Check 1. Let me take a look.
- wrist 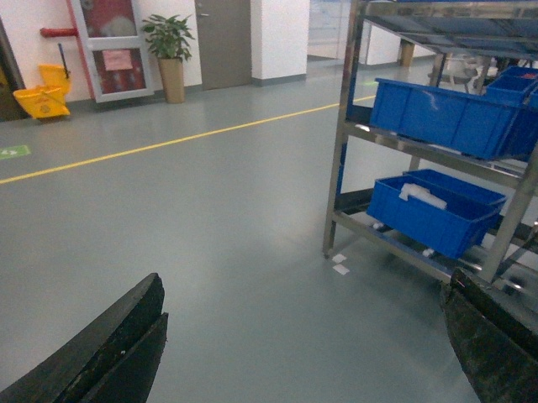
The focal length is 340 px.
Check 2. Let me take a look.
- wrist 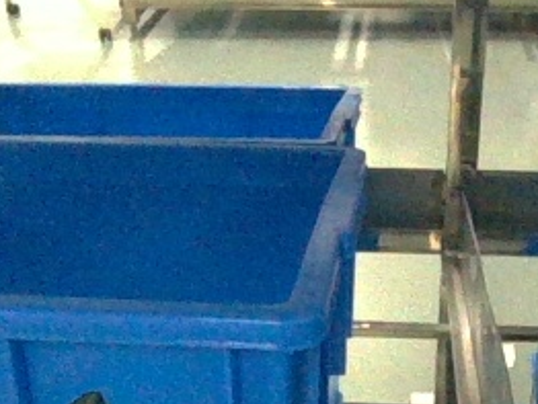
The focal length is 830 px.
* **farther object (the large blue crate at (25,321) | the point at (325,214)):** The point at (325,214)
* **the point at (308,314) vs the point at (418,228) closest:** The point at (308,314)
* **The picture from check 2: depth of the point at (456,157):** 3 feet
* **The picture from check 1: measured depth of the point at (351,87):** 4 feet
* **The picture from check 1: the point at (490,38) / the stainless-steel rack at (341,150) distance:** 2 feet
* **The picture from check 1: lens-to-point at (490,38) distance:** 4 feet
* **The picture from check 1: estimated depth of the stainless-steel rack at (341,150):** 5 feet
